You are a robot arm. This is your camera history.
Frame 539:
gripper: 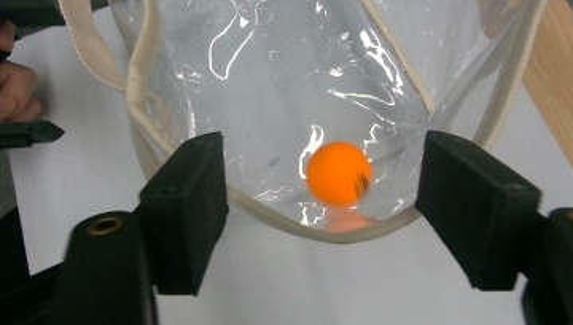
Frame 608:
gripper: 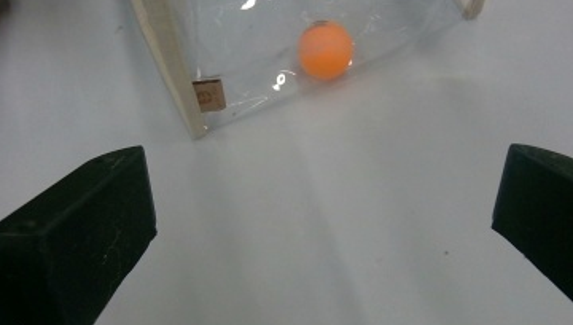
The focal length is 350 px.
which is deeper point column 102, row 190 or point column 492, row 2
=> point column 492, row 2
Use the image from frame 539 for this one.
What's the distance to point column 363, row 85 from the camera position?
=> about 33.3 cm
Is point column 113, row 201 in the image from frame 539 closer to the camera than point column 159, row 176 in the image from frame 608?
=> no
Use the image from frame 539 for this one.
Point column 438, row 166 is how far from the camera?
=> about 9.3 cm
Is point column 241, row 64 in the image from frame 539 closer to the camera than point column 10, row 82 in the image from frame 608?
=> no
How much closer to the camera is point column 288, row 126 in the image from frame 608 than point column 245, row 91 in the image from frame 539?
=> 8.3 cm
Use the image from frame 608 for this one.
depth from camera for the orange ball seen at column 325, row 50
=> about 25.7 cm
